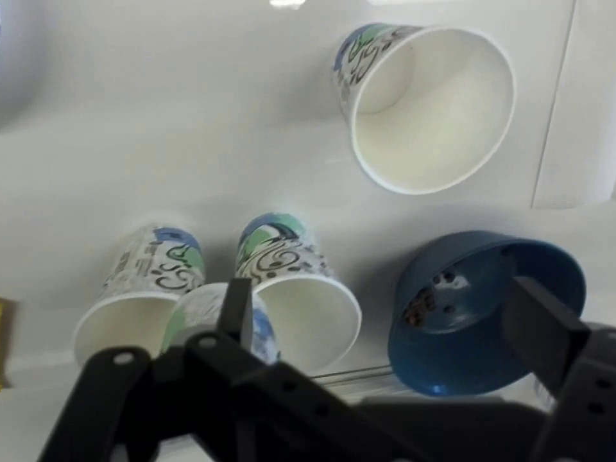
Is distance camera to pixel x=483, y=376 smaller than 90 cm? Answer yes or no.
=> yes
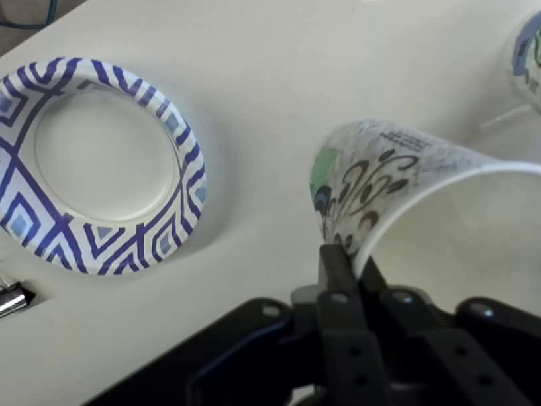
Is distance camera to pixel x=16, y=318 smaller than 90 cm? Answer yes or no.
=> yes
